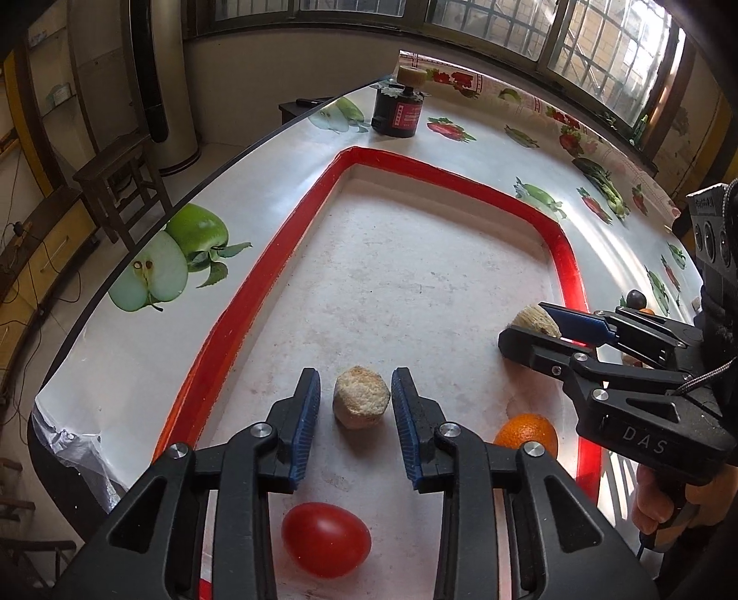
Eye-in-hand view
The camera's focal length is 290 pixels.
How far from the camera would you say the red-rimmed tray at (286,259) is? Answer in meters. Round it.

about 0.16 m

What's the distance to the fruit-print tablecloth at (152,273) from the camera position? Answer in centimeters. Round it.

about 15 cm

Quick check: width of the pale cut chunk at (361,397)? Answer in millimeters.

about 23 mm

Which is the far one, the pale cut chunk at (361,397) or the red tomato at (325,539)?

the pale cut chunk

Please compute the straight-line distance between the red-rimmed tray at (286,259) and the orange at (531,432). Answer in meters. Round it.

about 0.15 m

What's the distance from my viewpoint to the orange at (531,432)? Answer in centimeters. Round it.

about 10 cm

